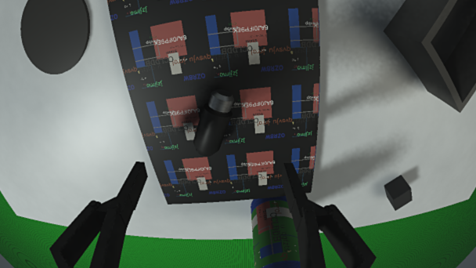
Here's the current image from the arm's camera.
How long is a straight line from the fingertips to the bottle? 9.0 centimetres.
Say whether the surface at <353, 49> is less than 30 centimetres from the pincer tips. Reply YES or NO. YES.
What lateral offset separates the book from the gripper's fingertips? Right by 1.2 centimetres.
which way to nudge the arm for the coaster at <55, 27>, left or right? Left.
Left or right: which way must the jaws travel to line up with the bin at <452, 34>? Right.
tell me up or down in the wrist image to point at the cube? Down.
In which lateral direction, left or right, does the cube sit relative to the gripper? Right.
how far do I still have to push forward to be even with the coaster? 5.1 centimetres.
